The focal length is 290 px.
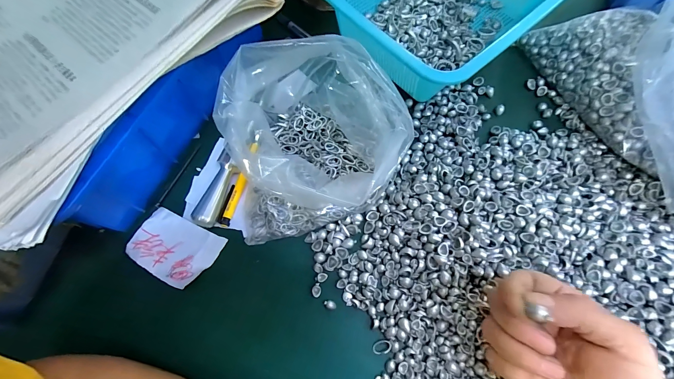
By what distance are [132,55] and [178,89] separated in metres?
0.051

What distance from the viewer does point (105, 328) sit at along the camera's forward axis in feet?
0.767

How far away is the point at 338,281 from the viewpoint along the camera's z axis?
262 mm

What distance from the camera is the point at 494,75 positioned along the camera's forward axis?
355mm

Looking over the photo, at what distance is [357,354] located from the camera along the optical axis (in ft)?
0.804

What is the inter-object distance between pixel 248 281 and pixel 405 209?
15.6 cm

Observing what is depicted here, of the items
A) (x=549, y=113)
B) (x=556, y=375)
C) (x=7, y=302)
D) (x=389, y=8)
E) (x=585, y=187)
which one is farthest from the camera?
(x=389, y=8)

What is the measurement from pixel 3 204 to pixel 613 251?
45.9cm

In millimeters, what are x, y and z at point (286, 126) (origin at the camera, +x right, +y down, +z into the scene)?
(-49, -61, 286)

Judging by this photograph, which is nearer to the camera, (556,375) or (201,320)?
(556,375)

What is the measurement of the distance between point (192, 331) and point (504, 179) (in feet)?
1.011

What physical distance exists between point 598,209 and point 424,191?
0.168m

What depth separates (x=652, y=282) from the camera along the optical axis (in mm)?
256

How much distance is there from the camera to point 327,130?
28.7 centimetres

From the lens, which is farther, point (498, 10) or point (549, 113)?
point (498, 10)

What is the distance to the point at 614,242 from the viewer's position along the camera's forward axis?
0.879 feet

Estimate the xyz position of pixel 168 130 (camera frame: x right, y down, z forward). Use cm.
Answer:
(-15.2, -5.4, 26.6)

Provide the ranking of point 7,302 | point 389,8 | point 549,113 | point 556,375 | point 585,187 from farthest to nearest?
point 389,8 → point 549,113 → point 585,187 → point 7,302 → point 556,375

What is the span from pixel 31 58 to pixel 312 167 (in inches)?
8.29

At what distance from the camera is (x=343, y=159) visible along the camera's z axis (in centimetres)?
28.1

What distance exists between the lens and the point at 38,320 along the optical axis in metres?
0.240

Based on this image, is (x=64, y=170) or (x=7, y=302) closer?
(x=64, y=170)

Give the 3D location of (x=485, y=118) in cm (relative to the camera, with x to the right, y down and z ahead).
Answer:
(16.8, -7.9, 33.1)
